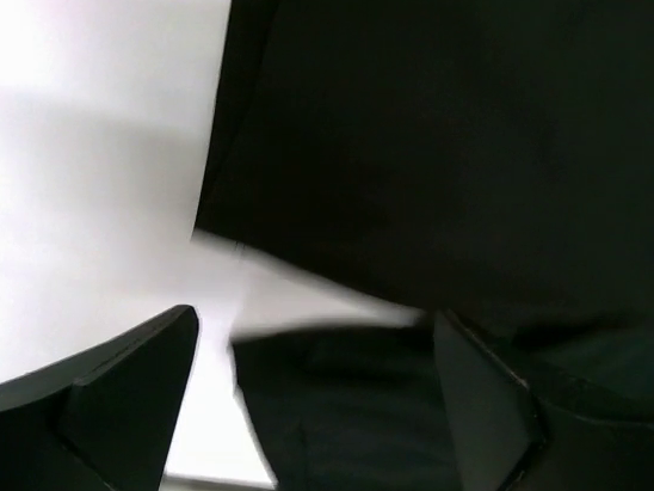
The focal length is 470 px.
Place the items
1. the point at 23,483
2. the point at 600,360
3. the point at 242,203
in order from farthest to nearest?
the point at 600,360 → the point at 242,203 → the point at 23,483

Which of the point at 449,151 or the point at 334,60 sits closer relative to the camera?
the point at 334,60

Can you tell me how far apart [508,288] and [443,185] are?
2.89 inches

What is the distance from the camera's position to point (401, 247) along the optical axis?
21.8 centimetres

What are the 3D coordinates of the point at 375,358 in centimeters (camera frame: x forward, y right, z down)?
(26.4, 2.7, 6.4)

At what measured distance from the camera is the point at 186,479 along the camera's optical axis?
1.130 ft

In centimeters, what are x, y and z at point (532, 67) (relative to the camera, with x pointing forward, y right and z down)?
(17.0, 7.4, -6.4)

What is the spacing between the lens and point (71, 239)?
8.20 inches

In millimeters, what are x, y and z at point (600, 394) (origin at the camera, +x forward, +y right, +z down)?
(79, 47, 26)

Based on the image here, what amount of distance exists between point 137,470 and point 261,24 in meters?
0.14

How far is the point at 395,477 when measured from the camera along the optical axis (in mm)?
355

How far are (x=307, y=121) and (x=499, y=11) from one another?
0.08 metres

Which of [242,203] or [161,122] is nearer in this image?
[161,122]

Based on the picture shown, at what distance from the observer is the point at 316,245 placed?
8.52 inches

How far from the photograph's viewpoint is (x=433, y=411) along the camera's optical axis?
298 mm

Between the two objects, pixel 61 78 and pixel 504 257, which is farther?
pixel 504 257

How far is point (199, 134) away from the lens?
0.18 metres

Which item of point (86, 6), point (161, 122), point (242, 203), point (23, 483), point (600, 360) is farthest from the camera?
point (600, 360)

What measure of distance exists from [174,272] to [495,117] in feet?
0.51

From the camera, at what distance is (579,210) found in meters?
0.21

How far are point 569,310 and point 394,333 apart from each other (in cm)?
9.4

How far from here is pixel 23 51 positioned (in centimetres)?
16.1

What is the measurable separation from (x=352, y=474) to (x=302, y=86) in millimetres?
293
